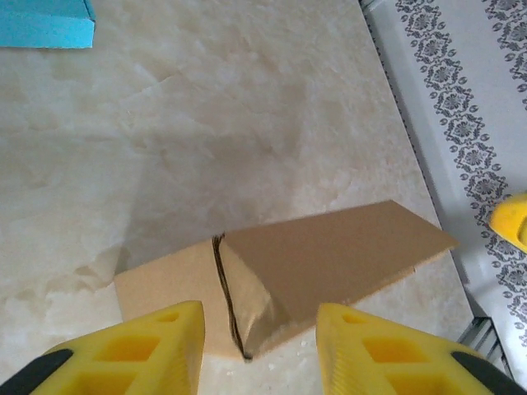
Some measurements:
Vertical misalignment, gripper frame, to the teal box @ [31, 24]: how much and which way?

Moving 3.3 inches up aligns it.

In a straight line, how far is the paper box @ [260, 279] from the fingertips?

The fingertips are 1.0 inches from the paper box @ [260, 279].

Which way is the teal box @ [31, 24], left or right of the gripper jaws?

Left, as far as I can tell.

In the direction the gripper is pointing, how far off is the teal box @ [31, 24]?

7.8 inches or so.

